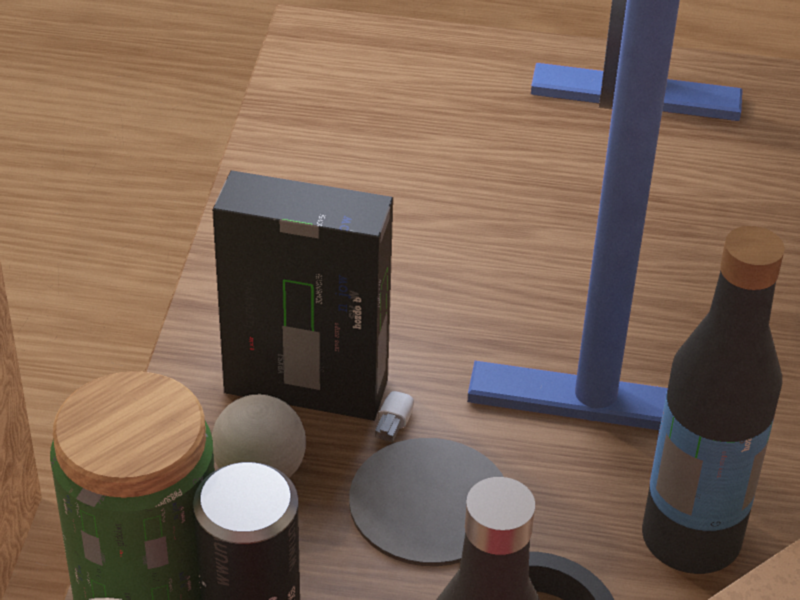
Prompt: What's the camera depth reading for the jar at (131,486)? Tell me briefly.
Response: About 893 millimetres.

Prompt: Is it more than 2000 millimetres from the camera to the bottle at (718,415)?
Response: no

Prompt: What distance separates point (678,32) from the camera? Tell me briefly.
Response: Estimated at 2648 millimetres.

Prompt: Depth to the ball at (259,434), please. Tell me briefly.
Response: 1043 millimetres, roughly.

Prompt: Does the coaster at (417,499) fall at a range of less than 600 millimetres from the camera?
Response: no

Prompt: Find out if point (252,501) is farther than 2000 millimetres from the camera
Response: no

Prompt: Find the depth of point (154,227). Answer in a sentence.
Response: It's about 2302 millimetres away.

